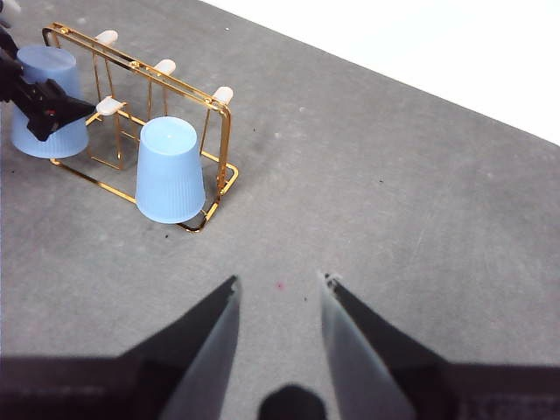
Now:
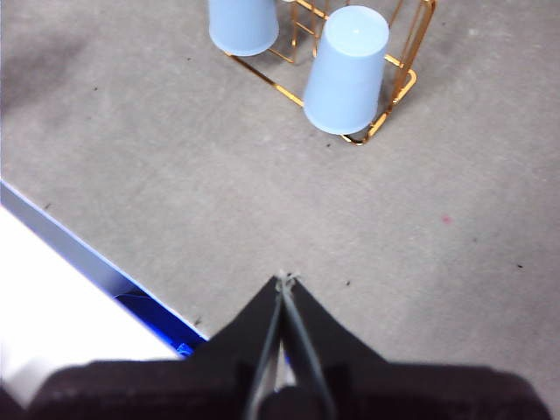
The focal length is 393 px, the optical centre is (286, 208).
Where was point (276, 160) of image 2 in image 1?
[115, 257]
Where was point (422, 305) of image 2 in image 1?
[270, 369]
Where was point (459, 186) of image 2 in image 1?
[286, 256]
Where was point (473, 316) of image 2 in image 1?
[315, 367]
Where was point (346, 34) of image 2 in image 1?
[160, 139]
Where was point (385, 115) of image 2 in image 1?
[216, 204]
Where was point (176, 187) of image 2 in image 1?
[0, 301]
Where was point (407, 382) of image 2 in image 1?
on the gripper
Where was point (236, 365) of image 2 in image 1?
on the gripper
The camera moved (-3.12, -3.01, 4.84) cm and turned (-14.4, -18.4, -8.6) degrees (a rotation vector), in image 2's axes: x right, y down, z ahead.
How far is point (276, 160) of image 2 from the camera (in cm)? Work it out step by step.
Same point in image 1: (115, 257)
Lens distortion: small
Without the rotation = (115, 257) rotated by (14.4, 18.4, 8.6) degrees = (253, 142)
Parallax in x = 253 − 276 = -23 px
Pixels from centre = 253 − 286 = -33 px
Depth = (focal length × move right − pixels from centre × move ahead) ÷ parallax = (393 × (-3.12) − (-33) × 4.84) ÷ (-23) = (-1226.16 − (-159.72)) ÷ (-23) = -1066.44 ÷ (-23) = 46.4 cm
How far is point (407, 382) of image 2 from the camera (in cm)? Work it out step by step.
Same point in image 1: it moves with the camera, so can't triangulate
Depth by eye ≈ 5.6 cm
